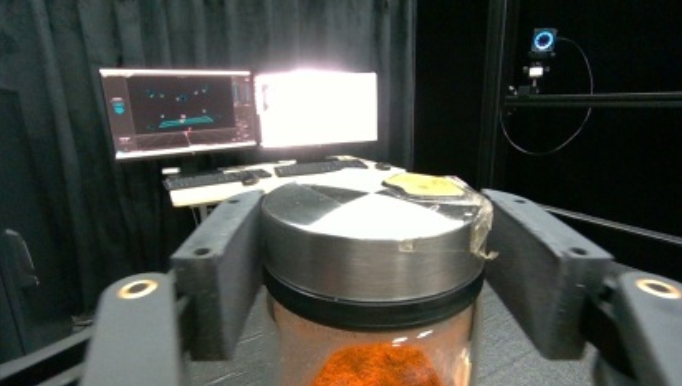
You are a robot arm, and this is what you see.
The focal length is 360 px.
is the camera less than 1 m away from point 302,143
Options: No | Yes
No
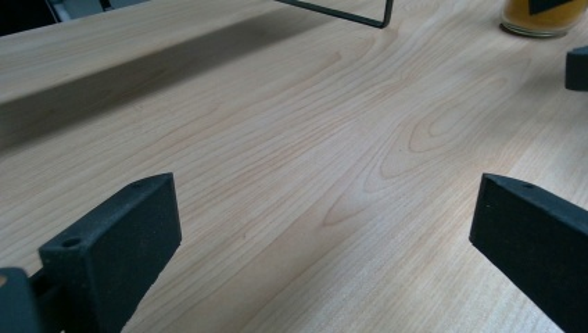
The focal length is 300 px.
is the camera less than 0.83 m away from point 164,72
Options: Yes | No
Yes
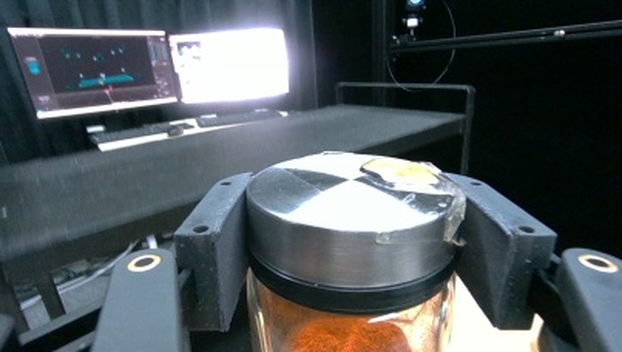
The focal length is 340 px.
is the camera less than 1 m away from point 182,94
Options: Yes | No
No
